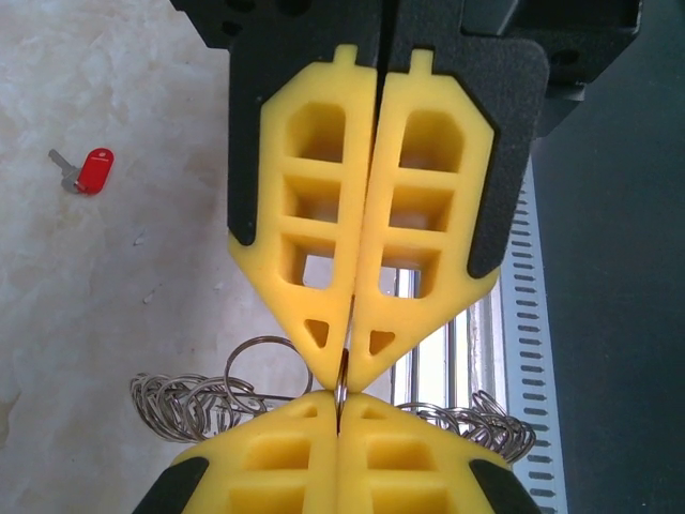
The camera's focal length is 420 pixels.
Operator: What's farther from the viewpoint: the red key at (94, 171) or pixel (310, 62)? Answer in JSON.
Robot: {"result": "red key at (94, 171)"}
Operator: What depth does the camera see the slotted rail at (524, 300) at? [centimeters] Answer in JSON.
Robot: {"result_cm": 35.6}
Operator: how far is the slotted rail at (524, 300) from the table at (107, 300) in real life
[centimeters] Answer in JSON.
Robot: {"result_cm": 33.9}
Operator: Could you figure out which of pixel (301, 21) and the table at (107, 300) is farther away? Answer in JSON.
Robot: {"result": "table at (107, 300)"}
